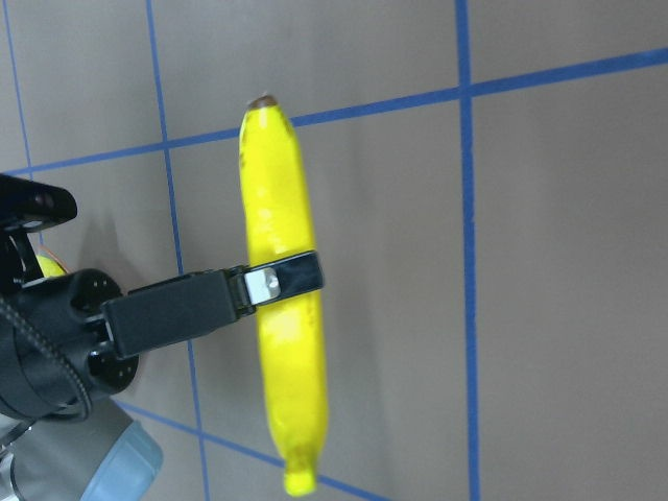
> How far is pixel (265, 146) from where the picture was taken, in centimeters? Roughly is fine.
28 cm
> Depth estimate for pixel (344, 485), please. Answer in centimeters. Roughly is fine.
54 cm
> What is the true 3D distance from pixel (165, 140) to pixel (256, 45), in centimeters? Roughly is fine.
19 cm
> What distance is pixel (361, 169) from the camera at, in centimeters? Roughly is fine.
46 cm
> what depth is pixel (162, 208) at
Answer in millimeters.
653 mm
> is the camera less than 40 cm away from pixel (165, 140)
nope
